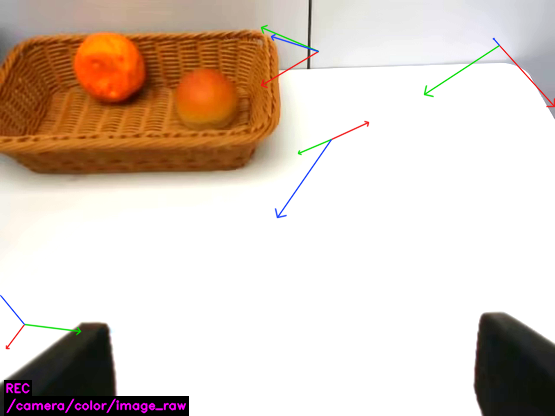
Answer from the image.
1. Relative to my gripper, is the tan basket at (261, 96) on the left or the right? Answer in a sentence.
To reach the tan basket at (261, 96), the hand has to go left.
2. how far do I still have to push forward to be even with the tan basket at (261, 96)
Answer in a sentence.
Along the gripper's pointing direction, the tan basket at (261, 96) lies ahead of the fingertips by 40cm.
